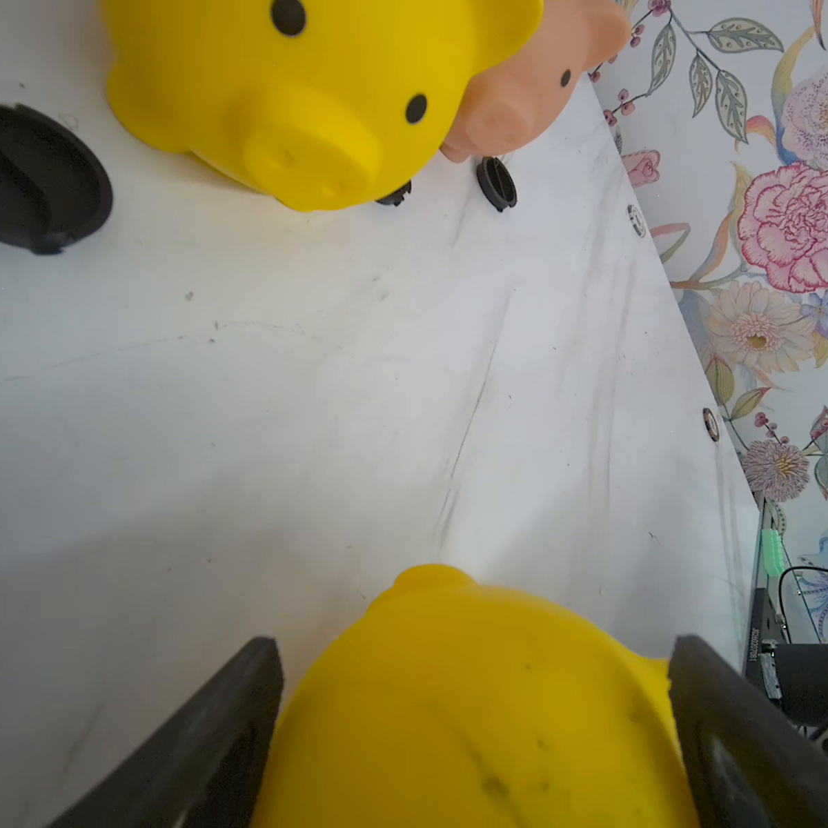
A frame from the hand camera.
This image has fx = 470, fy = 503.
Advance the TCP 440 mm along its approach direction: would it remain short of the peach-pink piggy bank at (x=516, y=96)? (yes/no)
No.
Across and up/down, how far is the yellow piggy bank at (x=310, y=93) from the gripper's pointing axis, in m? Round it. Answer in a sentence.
The in-plane displacement from the gripper axis to the yellow piggy bank at (x=310, y=93) amounts to 0.04 m left and 0.10 m up.
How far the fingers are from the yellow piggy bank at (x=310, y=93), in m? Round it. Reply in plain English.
Straight-line range from the fingertips to the yellow piggy bank at (x=310, y=93): 0.13 m.
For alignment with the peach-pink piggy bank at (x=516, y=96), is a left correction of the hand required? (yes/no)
No.
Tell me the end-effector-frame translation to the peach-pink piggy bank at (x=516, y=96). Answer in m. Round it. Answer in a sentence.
Using the gripper's own axes, the move from the fingertips to the peach-pink piggy bank at (x=516, y=96) is 0.02 m right, 0.11 m up and 0.19 m forward.
